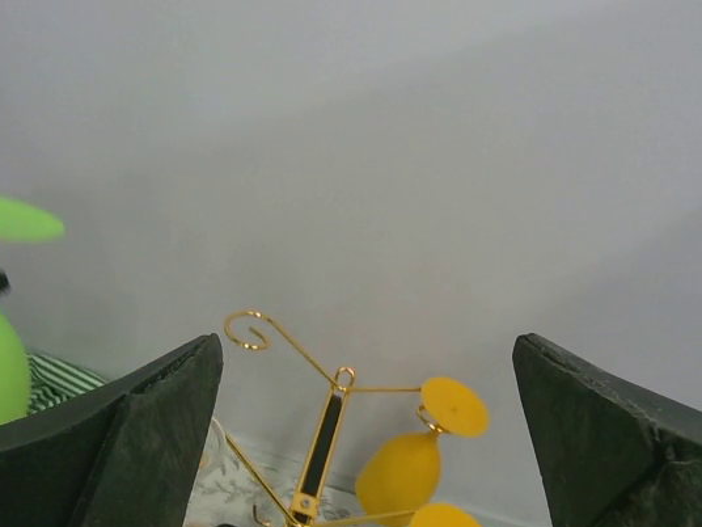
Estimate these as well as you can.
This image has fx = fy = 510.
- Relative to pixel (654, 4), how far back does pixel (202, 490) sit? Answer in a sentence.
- The distance from the camera to pixel (202, 490) exceeds that to pixel (654, 4) by 23.5 cm.
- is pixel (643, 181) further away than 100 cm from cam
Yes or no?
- No.
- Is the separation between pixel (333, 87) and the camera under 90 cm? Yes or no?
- Yes.
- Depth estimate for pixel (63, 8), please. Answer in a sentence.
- The range from the camera to pixel (63, 8) is 46.2 cm.
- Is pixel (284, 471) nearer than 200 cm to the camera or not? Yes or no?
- Yes.
